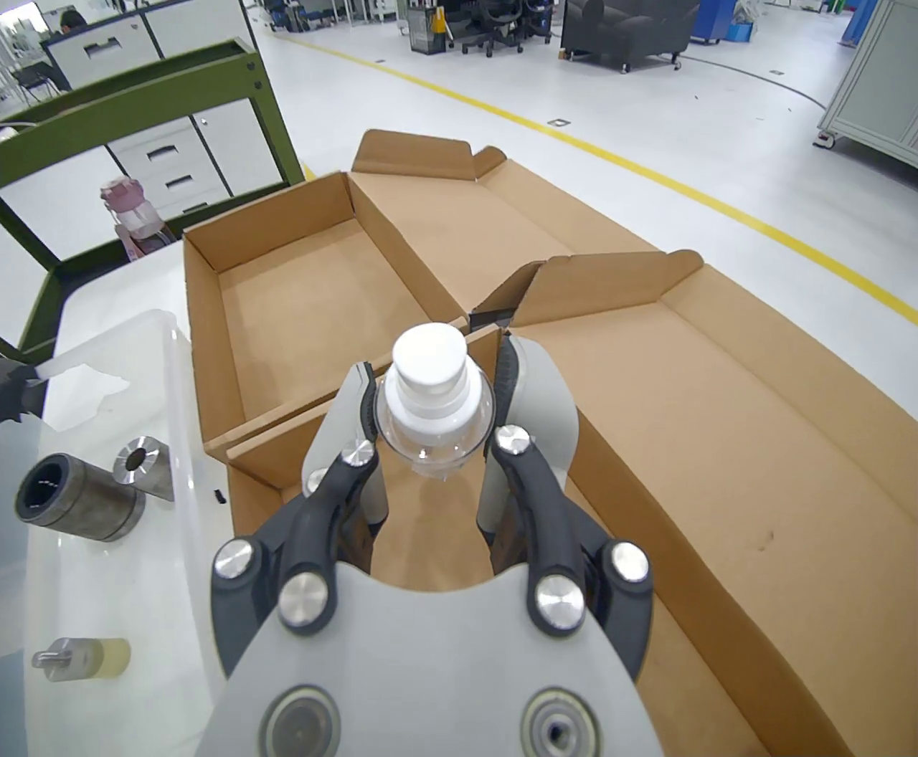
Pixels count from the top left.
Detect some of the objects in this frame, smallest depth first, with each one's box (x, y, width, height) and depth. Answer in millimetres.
1. open cardboard box: [227, 326, 540, 431]; 240 mm
2. silver metal ring: [112, 436, 62, 66]; 244 mm
3. open cardboard box: [184, 131, 470, 329]; 412 mm
4. pink water bottle: [100, 176, 76, 85]; 701 mm
5. white drawer cabinet: [146, 0, 106, 57]; 1264 mm
6. white drawer cabinet: [109, 118, 100, 66]; 1465 mm
7. white drawer cabinet: [194, 100, 87, 95]; 1575 mm
8. black sofa: [561, 0, 138, 73]; 2408 mm
9. black office chair: [455, 0, 69, 58]; 3058 mm

